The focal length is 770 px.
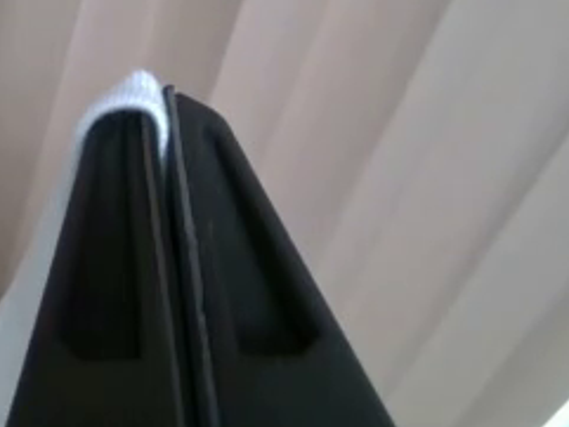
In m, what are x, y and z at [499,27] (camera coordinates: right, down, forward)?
(0.199, -0.180, 0.790)

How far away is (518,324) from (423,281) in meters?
0.150

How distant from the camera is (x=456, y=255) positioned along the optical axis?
39.10 inches

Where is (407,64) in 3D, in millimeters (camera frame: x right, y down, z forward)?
(117, -149, 804)

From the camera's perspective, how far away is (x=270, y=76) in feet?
2.596

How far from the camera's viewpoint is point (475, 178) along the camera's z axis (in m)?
0.915

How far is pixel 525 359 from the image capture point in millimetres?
1135

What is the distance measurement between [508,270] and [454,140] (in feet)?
0.719

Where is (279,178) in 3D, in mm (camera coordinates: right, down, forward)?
(-7, -41, 883)

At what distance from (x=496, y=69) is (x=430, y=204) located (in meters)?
0.177

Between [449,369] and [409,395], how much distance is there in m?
0.071

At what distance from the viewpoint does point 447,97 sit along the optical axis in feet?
2.746

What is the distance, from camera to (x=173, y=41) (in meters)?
0.760

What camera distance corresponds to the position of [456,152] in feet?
2.906

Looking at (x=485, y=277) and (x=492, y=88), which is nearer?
(x=492, y=88)

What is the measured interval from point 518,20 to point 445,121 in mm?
123

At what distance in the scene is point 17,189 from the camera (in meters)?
0.834

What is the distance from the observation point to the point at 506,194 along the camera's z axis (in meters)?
0.937

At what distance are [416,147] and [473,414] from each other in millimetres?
497
